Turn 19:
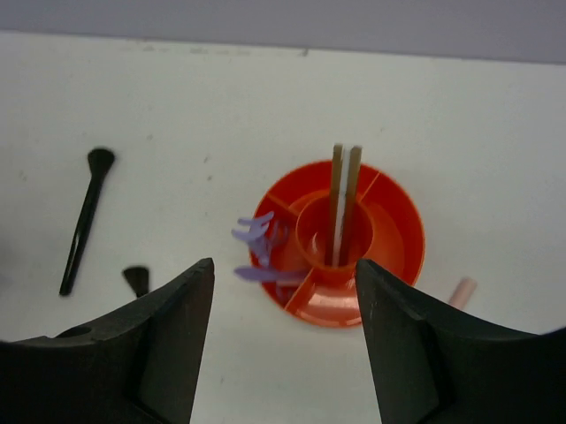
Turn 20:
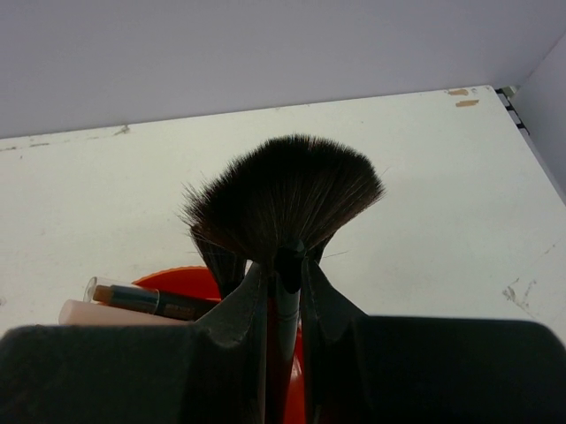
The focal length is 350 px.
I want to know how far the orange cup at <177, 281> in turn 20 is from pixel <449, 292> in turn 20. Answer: 0.234 metres.
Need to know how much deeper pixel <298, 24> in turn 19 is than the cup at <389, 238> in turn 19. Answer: 0.131 metres.
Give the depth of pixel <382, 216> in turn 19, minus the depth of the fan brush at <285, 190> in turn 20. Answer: 0.189 metres.
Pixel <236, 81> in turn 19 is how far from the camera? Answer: 0.470 metres.
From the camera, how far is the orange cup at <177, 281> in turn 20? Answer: 0.213 metres.
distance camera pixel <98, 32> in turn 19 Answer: 0.519 metres.
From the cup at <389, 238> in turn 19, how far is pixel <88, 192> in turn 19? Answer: 0.367 metres.
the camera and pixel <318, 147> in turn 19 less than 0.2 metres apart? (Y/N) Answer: N.
